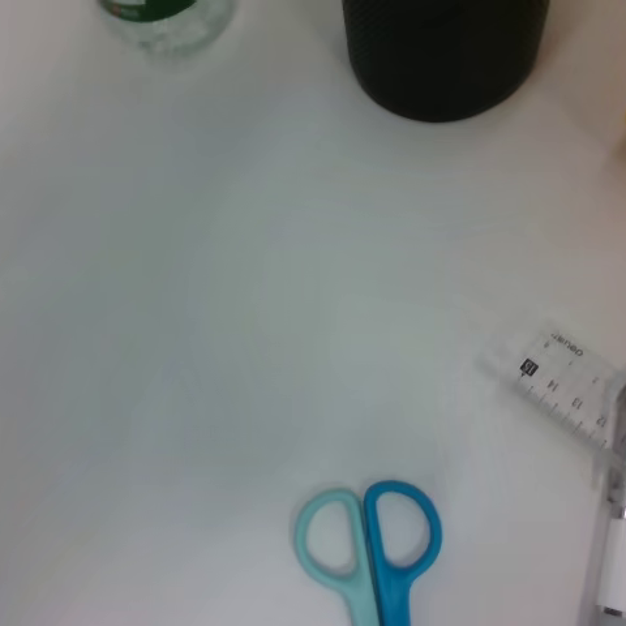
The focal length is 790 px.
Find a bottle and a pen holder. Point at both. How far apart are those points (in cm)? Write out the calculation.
Bottle: pixel (170, 29), depth: about 34.2 cm
Pen holder: pixel (431, 59), depth: about 28.4 cm
Gap across the image: about 10.6 cm
Depth gap = 34.2 - 28.4 = 5.8 cm
Straight-line distance = sqrt(gap across the image^2 + depth gap^2) = sqrt(10.6^2 + 5.8^2) = 12.1 cm
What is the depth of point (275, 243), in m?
0.328
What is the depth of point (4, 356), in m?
0.335
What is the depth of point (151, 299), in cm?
33.1
